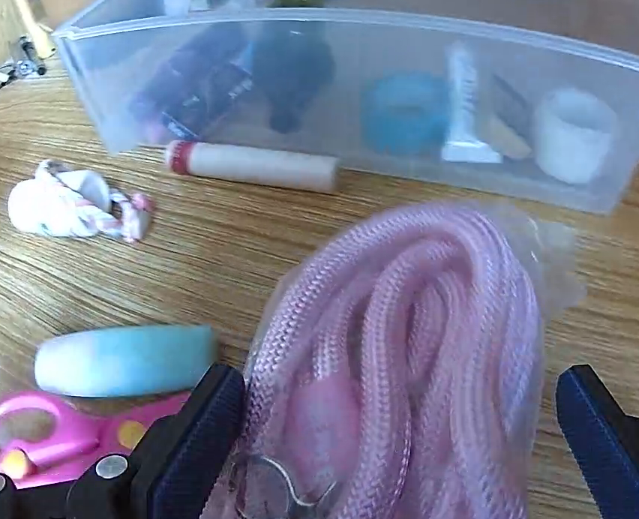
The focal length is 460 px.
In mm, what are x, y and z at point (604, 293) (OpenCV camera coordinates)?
(98, 12, 138)

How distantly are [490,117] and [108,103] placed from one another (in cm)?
17.4

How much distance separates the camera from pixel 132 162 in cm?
22.4

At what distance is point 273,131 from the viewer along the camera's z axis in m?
0.18

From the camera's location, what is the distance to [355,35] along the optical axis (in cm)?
13.4

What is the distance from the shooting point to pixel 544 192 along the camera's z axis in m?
0.16

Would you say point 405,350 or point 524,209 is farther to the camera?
point 524,209

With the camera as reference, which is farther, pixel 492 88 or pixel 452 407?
pixel 492 88

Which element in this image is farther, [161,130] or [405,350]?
[161,130]

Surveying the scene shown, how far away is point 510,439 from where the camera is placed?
0.09 m

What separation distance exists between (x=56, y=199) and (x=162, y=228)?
50 millimetres

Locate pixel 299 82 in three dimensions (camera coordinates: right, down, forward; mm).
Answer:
(-9, -63, 159)

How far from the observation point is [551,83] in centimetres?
12.2

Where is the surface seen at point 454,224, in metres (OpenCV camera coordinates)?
(0.036, -0.009, 0.121)

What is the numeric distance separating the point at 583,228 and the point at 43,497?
18.5 cm

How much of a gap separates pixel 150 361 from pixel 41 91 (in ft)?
0.97

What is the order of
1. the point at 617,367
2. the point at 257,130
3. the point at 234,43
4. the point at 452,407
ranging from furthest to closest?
the point at 257,130 → the point at 234,43 → the point at 617,367 → the point at 452,407

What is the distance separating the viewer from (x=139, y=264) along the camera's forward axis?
18.1 centimetres

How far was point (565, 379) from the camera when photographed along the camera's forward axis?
96 mm

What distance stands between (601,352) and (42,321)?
8.41 inches

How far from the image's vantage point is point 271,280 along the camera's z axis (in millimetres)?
166

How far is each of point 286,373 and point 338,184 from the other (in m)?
0.10

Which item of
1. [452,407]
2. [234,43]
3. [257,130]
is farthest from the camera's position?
[257,130]
